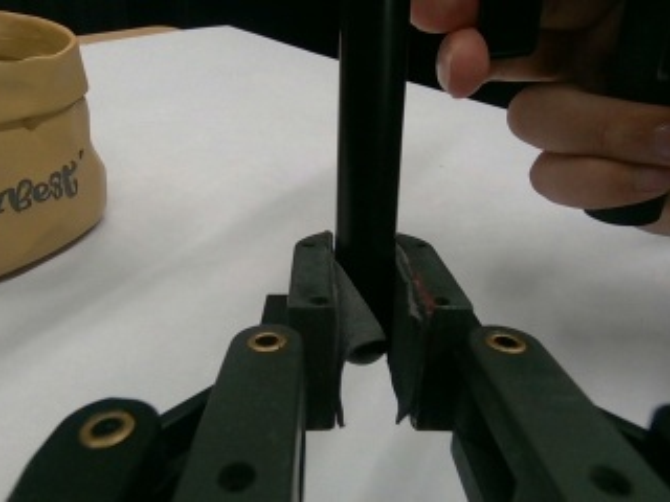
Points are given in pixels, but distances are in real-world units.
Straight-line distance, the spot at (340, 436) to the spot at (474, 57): 12 cm.
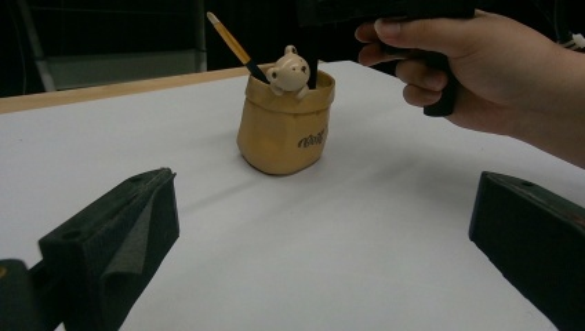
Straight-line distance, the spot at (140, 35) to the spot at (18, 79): 54 cm.
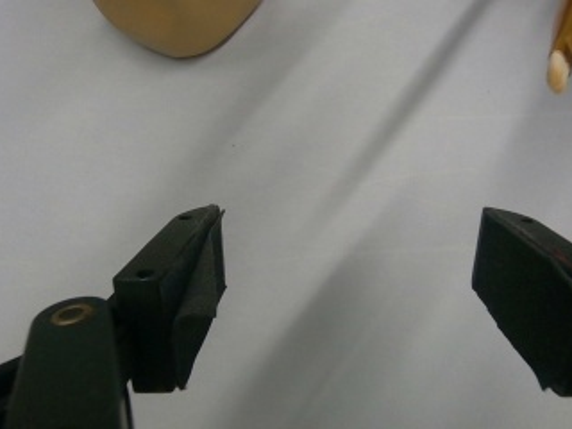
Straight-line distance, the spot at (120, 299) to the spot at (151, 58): 14 cm.
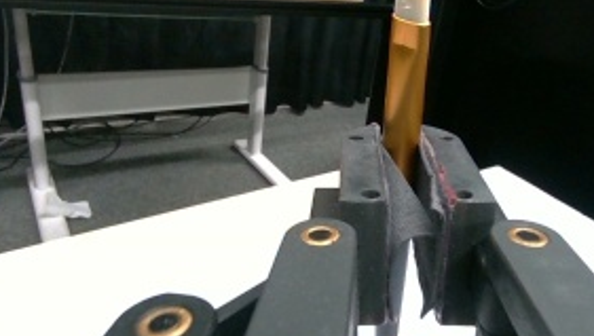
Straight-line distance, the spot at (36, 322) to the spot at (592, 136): 122 cm.
